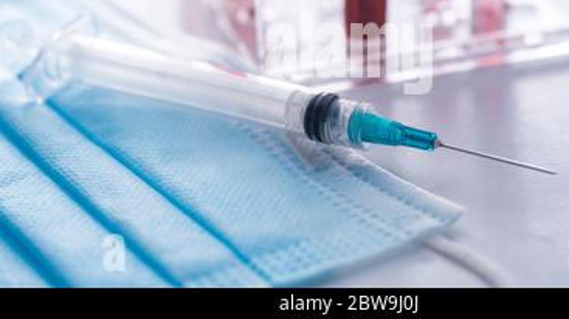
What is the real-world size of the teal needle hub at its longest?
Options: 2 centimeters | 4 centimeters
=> 2 centimeters
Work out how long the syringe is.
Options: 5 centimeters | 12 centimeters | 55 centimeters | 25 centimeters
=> 12 centimeters
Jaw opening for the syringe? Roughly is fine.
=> 1 centimeter
